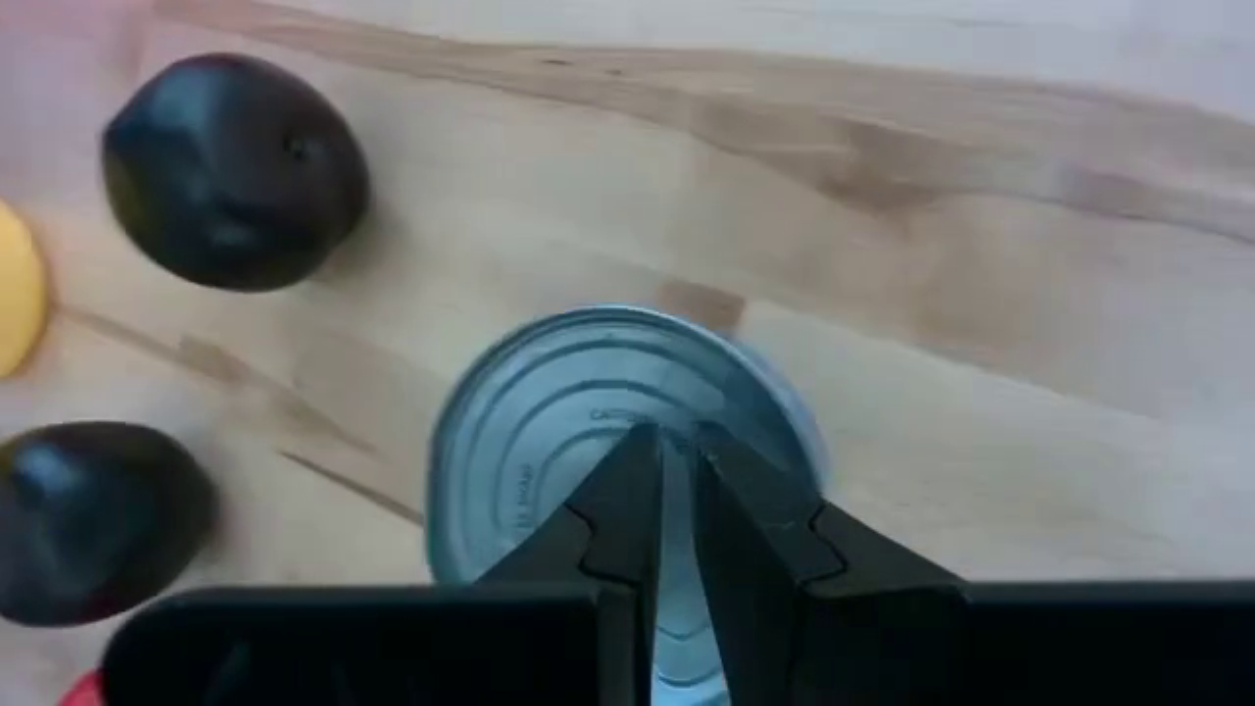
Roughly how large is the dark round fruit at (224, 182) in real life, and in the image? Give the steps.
Physical size: about 5.6 cm
Opposite edges: (153, 260), (311, 88)
Size in pixels = sqrt((311 - 153)^2 + (260 - 88)^2) = 234 px
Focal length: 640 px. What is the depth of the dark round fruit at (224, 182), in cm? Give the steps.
Distance = focal length * physical size / size in pixels = 640 * 5.6 / 234 = 15.3 cm
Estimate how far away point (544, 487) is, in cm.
12.7
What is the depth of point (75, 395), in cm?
23.2
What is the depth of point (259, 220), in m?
0.146
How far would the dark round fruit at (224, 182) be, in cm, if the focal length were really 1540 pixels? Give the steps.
Distance = focal length * physical size / size in pixels = 1540 * 5.6 / 234 = 36.9 cm
